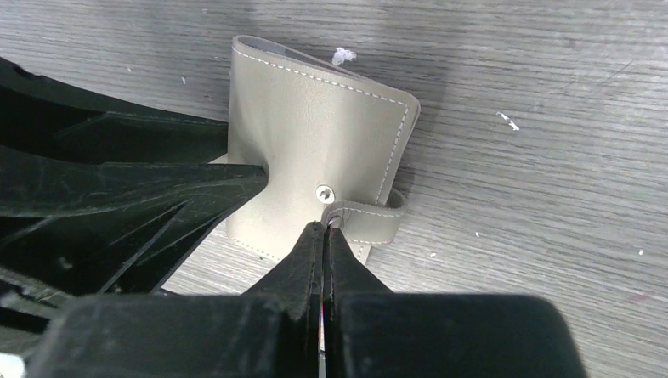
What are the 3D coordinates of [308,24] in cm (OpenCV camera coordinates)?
(-1.0, -6.3, 14.0)

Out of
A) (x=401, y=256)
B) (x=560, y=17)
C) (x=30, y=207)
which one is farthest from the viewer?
(x=401, y=256)

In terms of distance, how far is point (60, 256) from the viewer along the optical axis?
0.382 feet

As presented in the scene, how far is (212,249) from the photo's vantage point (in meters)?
0.237

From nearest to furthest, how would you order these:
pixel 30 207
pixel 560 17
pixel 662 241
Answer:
pixel 30 207 → pixel 560 17 → pixel 662 241

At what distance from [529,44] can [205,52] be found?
0.130 metres

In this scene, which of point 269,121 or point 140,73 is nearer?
point 269,121

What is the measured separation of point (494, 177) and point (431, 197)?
2.7cm

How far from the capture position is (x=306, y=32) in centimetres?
14.2

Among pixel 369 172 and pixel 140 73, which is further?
pixel 140 73

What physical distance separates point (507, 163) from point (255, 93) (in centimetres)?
10.0

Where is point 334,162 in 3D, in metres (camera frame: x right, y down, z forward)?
(0.000, -0.010, 0.147)

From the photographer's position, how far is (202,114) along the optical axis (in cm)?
18.2

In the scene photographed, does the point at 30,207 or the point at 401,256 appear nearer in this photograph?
the point at 30,207

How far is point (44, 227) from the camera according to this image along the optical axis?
4.19 inches

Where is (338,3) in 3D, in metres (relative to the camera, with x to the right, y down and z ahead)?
(0.002, -0.067, 0.132)

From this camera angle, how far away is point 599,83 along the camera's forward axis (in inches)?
4.51

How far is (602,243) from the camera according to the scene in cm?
13.9

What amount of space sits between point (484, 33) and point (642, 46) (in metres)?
0.044

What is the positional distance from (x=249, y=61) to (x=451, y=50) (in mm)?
73

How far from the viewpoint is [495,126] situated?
13.3 cm

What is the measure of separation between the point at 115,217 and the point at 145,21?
0.098 meters

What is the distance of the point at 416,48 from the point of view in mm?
130
